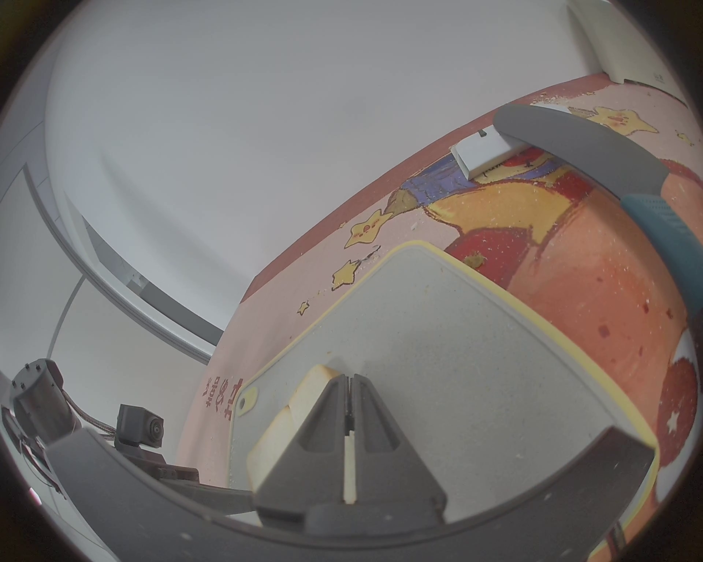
Q: Can you tell me which is farther away, the spot at pixel (255, 326) or the small white box near (484, 151)?
A: spot at pixel (255, 326)
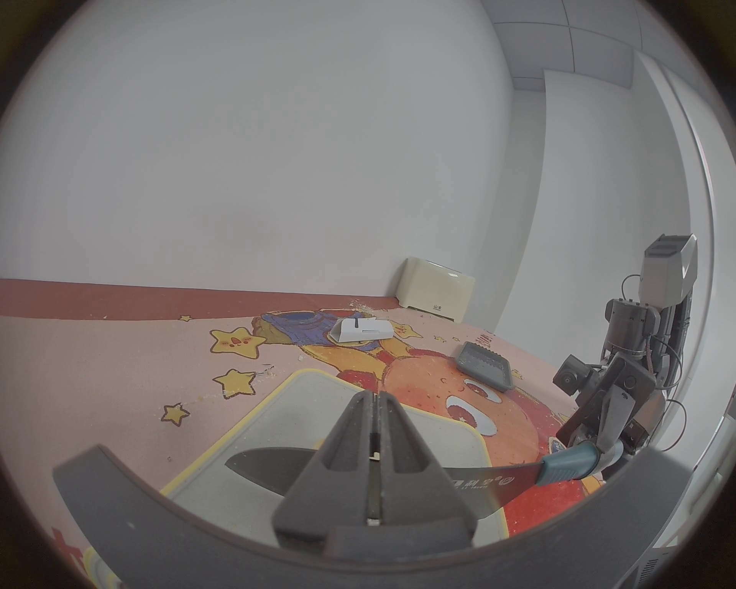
Q: Can you tell me which is farther away, the spot at pixel (388, 377) or the spot at pixel (433, 263)?
A: spot at pixel (433, 263)
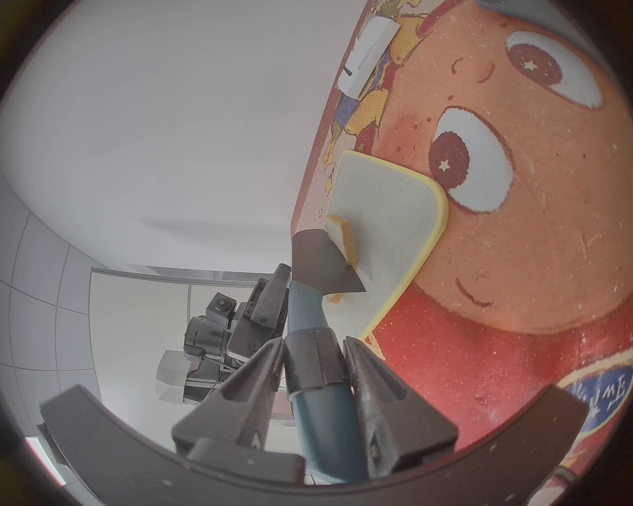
Q: Can you tell me which is farther away, the spot at pixel (186, 177) or the blade near (323, 264)?
A: spot at pixel (186, 177)
